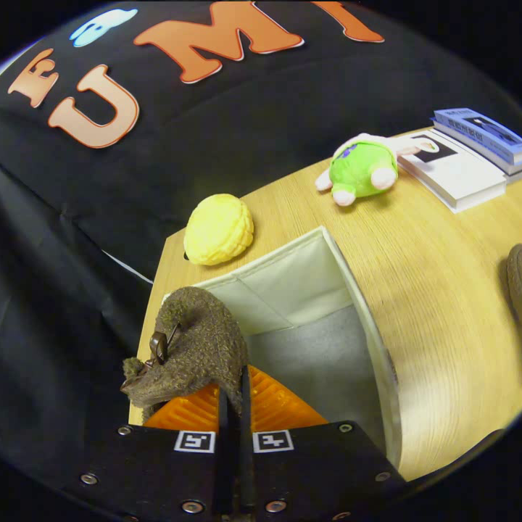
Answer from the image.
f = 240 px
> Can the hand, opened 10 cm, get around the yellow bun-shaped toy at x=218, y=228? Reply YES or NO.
NO
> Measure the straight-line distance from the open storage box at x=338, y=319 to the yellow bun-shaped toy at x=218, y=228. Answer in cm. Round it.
approx. 28 cm
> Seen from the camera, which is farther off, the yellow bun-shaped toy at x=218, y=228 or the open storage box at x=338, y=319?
the yellow bun-shaped toy
